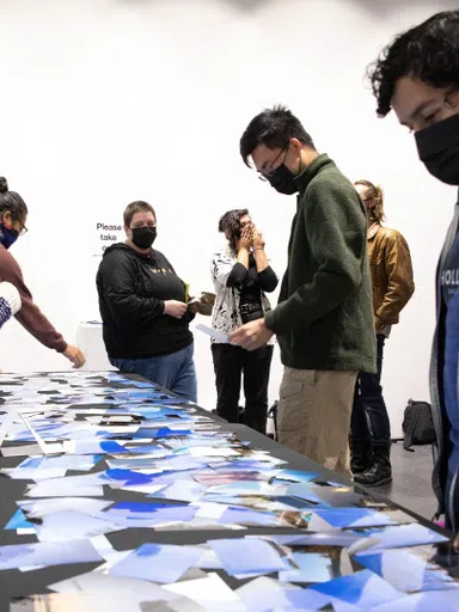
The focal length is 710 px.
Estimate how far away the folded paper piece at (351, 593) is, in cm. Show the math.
Opposite edges: (309, 586), (403, 595)
Physical size ≈ 9.9 cm
Apparent size = √((403 − 309)² + (595 − 586)²) = 94 px
Distance from the camera = focal length × physical size ÷ apparent size = 710 × 9.9 ÷ 94 = 74.8 cm
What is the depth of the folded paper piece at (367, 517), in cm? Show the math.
Opposite edges: (321, 520), (405, 516)
Physical size ≈ 11.5 cm
Apparent size = √((405 − 321)² + (520 − 516)²) = 84 px
Distance from the camera = focal length × physical size ÷ apparent size = 710 × 11.5 ÷ 84 = 97.2 cm
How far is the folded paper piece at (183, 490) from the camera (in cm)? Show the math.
Opposite edges: (154, 496), (206, 490)
Physical size ≈ 8.1 cm
Apparent size = √((206 − 154)² + (496 − 490)²) = 52 px
Distance from the camera = focal length × physical size ÷ apparent size = 710 × 8.1 ÷ 52 = 110.6 cm
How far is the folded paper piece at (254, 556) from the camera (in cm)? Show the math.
Opposite edges: (208, 542), (290, 567)
Physical size ≈ 10.1 cm
Apparent size = √((290 − 208)² + (567 − 542)²) = 86 px
Distance from the camera = focal length × physical size ÷ apparent size = 710 × 10.1 ÷ 86 = 83.4 cm
